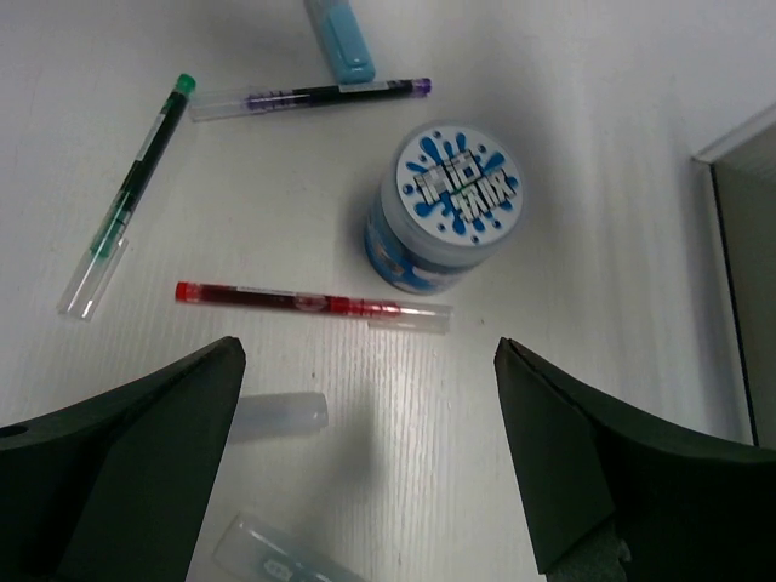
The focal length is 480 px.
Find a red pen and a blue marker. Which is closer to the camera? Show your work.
Red pen: pixel (383, 314), depth ~ 25.3 cm
Blue marker: pixel (337, 23), depth ~ 27.8 cm
Depths: 25.3 < 27.8
Closer to the camera: red pen
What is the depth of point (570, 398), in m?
0.098
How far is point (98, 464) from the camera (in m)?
0.077
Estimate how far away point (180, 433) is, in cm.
10.7
